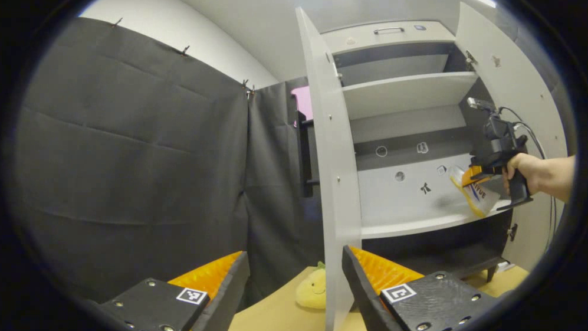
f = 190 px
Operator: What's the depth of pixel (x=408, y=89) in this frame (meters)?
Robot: 0.490 meters.
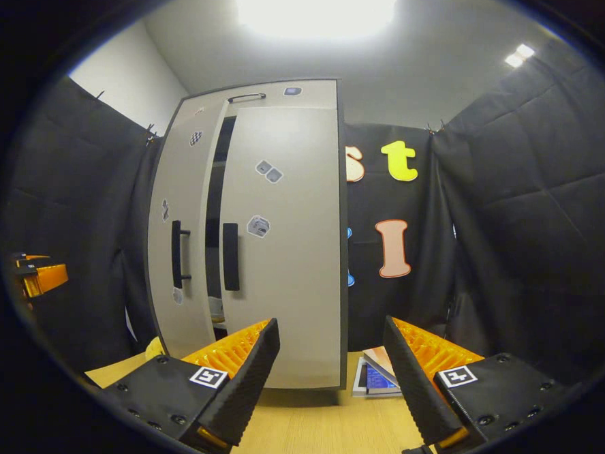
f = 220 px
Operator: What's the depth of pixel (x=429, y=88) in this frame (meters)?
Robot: 0.969 meters.
